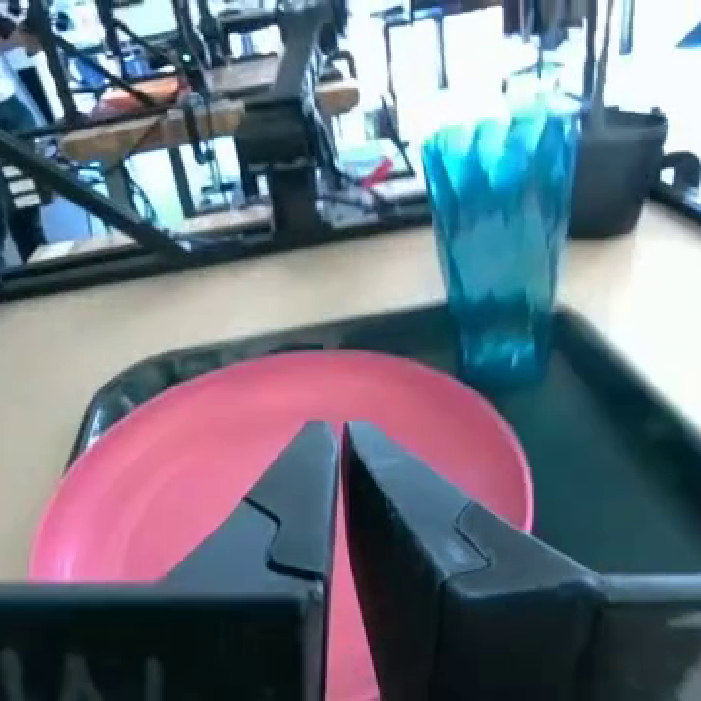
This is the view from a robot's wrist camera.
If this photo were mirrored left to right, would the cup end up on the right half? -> no
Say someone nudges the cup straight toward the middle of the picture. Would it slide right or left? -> left
